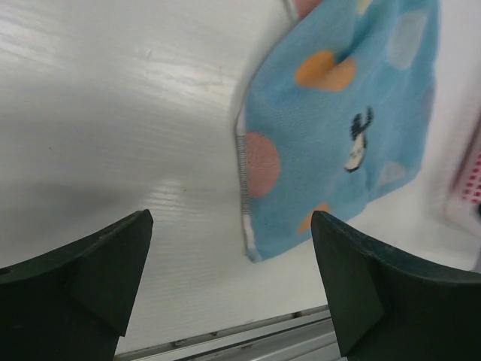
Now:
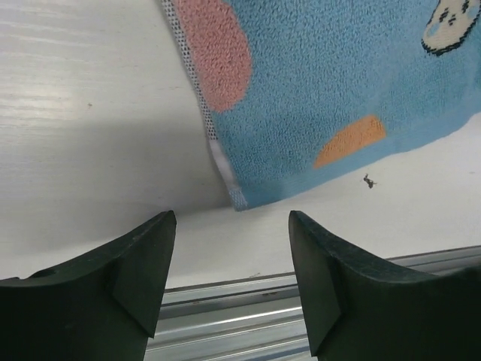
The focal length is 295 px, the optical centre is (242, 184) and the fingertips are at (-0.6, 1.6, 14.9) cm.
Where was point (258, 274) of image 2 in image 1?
[251, 321]
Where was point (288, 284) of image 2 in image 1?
[261, 336]
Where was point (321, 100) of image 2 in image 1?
[306, 192]
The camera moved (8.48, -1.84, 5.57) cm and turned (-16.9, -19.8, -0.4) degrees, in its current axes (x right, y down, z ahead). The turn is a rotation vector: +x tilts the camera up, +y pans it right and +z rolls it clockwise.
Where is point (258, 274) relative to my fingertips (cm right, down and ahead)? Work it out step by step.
Match in image 1: (251, 321)
Lens distortion: small
Without the rotation = (251, 321) rotated by (16.9, 19.8, 0.4) degrees = (353, 231)
Parallax in x = 353 - 258 = 95 px
Pixels from centre = 353 - 242 = 111 px
Depth = (focal length · move right - pixels from centre · move ahead) / parallax = (295 · 8.48 - 111 · 5.57) / 95 = (2501.6 - 618.27) / 95 = 1883.33 / 95 = 19.8 cm
Right of the camera = (x - centre x) · depth / focal length = (258 - 242) · 19.8 / 295 = 1.1 cm
Down from the camera = (y - centre y) · depth / focal length = (274 - 184) · 19.8 / 295 = 6.0 cm
Offset = (right, down, depth) - fingertips = (1.1, 6.0, 19.8) - (-0.6, 1.6, 14.9) = (1.7, 4.4, 4.9) cm
If I closed now, would that point be between the fingertips? no
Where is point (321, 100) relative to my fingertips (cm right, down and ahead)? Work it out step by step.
Match in image 1: (306, 192)
Lens distortion: small
Without the rotation = (306, 192) rotated by (16.9, 19.8, 0.4) degrees = (433, 97)
Parallax in x = 433 - 321 = 112 px
Pixels from centre = 433 - 242 = 191 px
Depth = (focal length · move right - pixels from centre · move ahead) / parallax = (295 · 8.48 - 191 · 5.57) / 112 = (2501.6 - 1063.87) / 112 = 1437.73 / 112 = 12.8 cm
Right of the camera = (x - centre x) · depth / focal length = (321 - 242) · 12.8 / 295 = 3.4 cm
Down from the camera = (y - centre y) · depth / focal length = (100 - 184) · 12.8 / 295 = -3.6 cm
Offset = (right, down, depth) - fingertips = (3.4, -3.6, 12.8) - (-0.6, 1.6, 14.9) = (4.0, -5.2, -2.1) cm
If I closed now, would that point be between the fingertips? no
